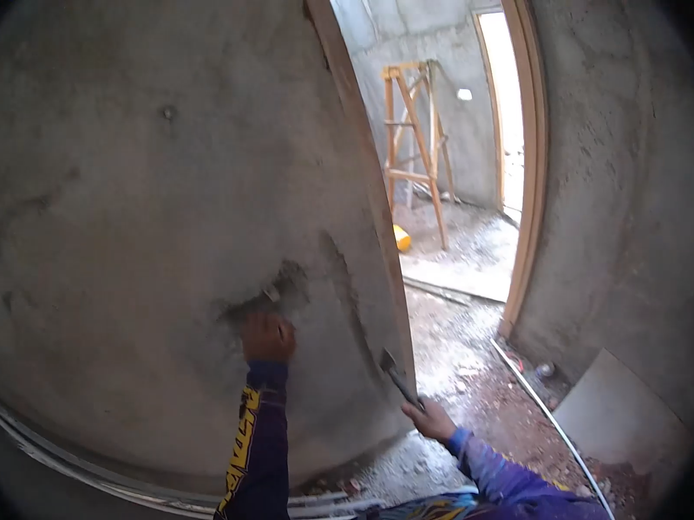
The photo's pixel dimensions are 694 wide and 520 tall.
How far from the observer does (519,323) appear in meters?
1.273

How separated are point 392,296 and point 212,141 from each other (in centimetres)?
49.8

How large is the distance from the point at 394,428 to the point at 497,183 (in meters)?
2.335

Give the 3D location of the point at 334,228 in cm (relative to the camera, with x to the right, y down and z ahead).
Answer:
(-2.2, -5.5, 46.1)

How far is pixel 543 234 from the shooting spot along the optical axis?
95.4cm

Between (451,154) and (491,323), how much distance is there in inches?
73.27

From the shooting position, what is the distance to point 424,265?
2.258m

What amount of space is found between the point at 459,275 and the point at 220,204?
2.044 meters

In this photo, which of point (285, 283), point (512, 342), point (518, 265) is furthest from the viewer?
point (512, 342)

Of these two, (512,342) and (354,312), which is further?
(512,342)

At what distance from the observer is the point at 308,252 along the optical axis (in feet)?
1.506

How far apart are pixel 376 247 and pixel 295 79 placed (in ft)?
1.123

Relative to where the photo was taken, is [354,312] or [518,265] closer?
[354,312]

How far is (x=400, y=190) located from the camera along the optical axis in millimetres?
3055

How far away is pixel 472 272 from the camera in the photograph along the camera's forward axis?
202.1cm

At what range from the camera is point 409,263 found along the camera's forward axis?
7.556 ft

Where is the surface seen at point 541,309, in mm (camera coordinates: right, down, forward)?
(1033, 264, 1113)

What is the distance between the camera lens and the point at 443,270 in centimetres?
217.5

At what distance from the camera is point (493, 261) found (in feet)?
6.655

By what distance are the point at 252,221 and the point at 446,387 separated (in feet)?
4.844

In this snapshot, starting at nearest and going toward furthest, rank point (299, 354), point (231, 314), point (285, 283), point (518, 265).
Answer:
point (231, 314), point (285, 283), point (299, 354), point (518, 265)

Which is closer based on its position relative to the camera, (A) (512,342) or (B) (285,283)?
(B) (285,283)

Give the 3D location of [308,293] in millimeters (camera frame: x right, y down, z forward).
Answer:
(-74, 65, 510)
